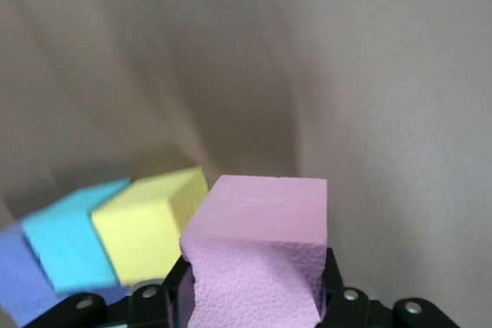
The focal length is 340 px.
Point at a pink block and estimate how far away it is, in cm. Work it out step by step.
Location: (253, 241)
Endpoints: (192, 263), (324, 263)
Apparent size = 324 - 192 = 132 px
True size ≈ 5.3 cm
Distance from the camera = focal length * true size / apparent size = 340 * 5.3 / 132 = 13.7 cm
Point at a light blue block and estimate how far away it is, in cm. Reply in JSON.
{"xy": [61, 234], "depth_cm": 24.5}
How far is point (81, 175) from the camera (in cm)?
29.8
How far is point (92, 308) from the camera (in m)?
0.105
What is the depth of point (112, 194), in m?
0.268
